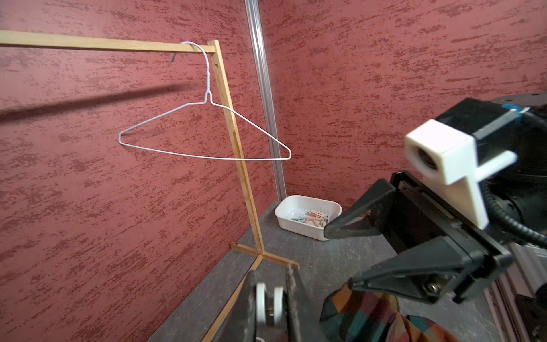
**Question:** What is the depth value of the point at 309,86, in mm? Answer in JSON.
**Answer:** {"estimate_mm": 730}

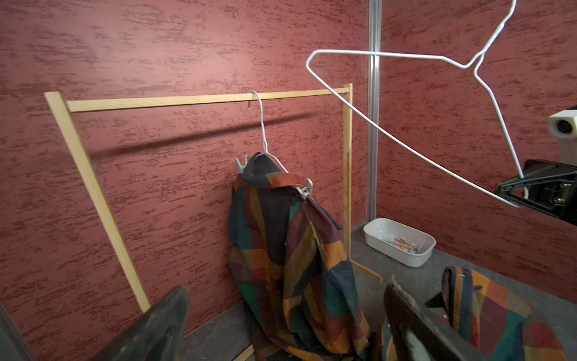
**Question:** What is the depth value of the whitish-grey clothespin located at 306,189, in mm? Answer in JSON.
**Answer:** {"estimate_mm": 319}

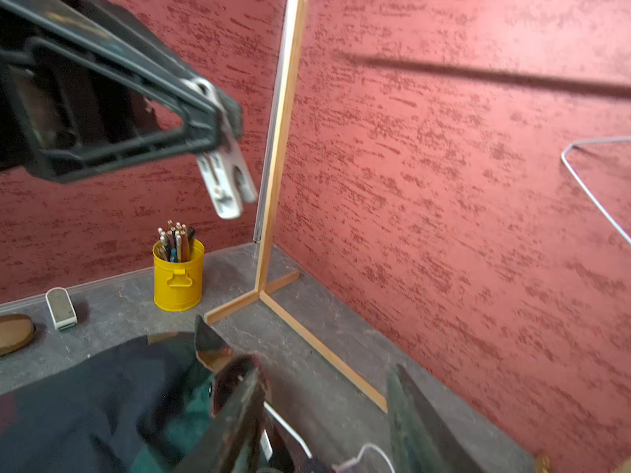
**Question:** What is the depth value of the whitish-grey clothespin located at 227,180, in mm? Answer in JSON.
**Answer:** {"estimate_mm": 121}

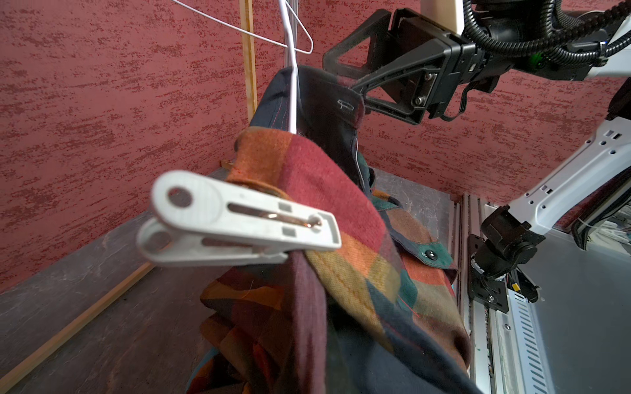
**Question:** What is the depth value of the point at 206,66, in mm? Answer in JSON.
**Answer:** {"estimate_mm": 573}

